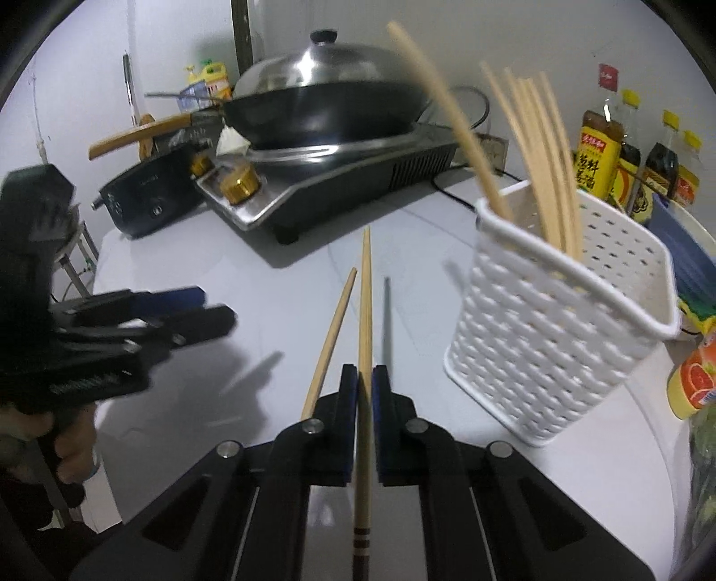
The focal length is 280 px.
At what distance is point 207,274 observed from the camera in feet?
0.909

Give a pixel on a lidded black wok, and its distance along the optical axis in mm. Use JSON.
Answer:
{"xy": [326, 103], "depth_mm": 238}

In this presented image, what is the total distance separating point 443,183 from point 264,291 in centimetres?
33.4

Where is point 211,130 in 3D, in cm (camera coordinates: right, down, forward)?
(-57.4, -64.5, 77.9)

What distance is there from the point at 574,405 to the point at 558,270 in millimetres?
66

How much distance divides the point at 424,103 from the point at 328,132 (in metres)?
0.151

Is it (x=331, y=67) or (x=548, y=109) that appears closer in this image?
(x=548, y=109)

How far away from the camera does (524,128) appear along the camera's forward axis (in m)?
0.120

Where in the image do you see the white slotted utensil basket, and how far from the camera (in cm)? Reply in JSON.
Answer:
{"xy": [559, 340], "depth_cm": 8.8}

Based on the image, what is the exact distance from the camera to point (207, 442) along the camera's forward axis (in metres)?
0.145

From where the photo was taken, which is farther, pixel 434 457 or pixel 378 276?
pixel 378 276

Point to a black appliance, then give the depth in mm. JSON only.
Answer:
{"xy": [148, 196], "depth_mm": 344}

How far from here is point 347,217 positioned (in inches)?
13.26

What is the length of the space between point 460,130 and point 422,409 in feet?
0.506

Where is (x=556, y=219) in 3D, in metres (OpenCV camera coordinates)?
(0.108, -0.044, 0.119)

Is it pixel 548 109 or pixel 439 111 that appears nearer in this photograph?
pixel 548 109

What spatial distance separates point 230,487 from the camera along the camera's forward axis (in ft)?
0.173

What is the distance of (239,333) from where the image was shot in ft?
0.698

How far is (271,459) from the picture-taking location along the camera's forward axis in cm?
6.3

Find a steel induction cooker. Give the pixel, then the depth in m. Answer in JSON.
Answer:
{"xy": [339, 192], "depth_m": 0.286}

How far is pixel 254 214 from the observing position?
220 mm
